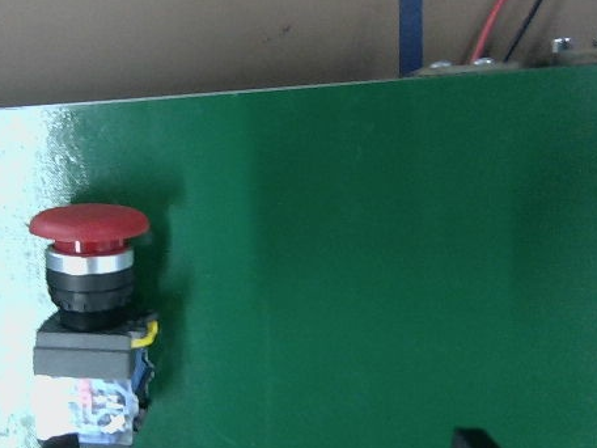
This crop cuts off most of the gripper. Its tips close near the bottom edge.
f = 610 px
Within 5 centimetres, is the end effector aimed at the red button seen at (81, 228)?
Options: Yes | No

No

